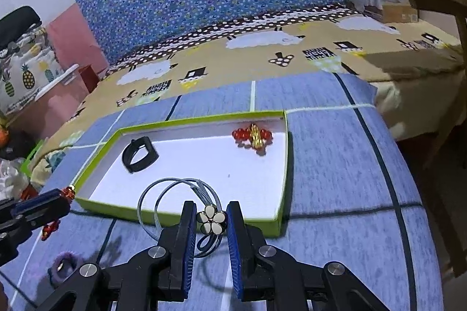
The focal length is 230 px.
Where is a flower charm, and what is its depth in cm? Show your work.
Position in the image: (211, 219)
Edge pixels: (211, 204), (211, 233)
Span in the image = 233 - 204 = 29 px
True span ≈ 1.6 cm
Distance from the camera = focal length × true span / span in the image = 230 × 1.6 / 29 = 12.7 cm
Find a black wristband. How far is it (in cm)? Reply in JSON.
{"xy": [132, 148], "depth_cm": 34.8}
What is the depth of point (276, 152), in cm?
25.7
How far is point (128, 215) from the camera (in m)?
0.236
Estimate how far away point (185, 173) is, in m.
0.282
